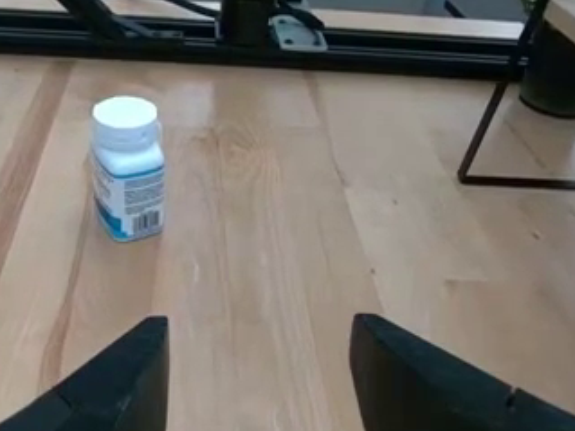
i need the depth for point (x=346, y=217)
[m] 0.434
Depth to point (x=514, y=327), please. [m] 0.374
What's the distance to point (x=197, y=27) from the camera position? [m] 0.623
What's the depth of point (x=141, y=8) in this frame? [m] 0.668
What's the range from the camera to point (x=566, y=60)? [m] 0.585
